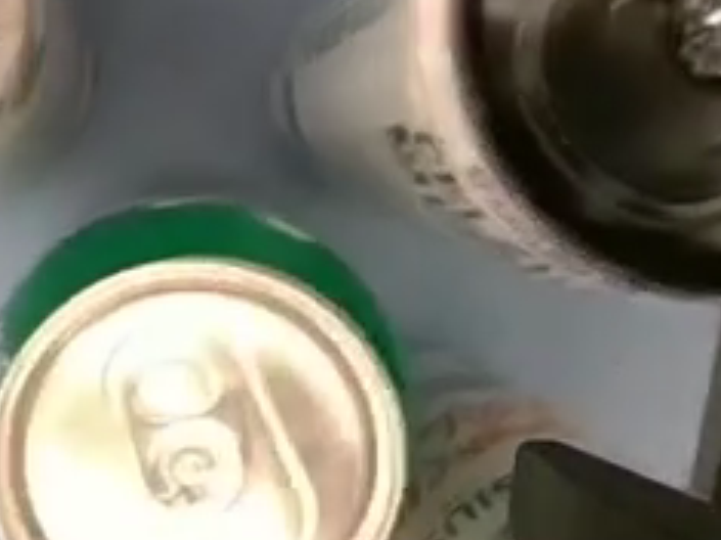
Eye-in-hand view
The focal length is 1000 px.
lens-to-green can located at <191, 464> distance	12.0 cm
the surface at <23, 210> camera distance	24.1 cm
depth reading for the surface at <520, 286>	26.7 cm
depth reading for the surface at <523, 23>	10.0 cm
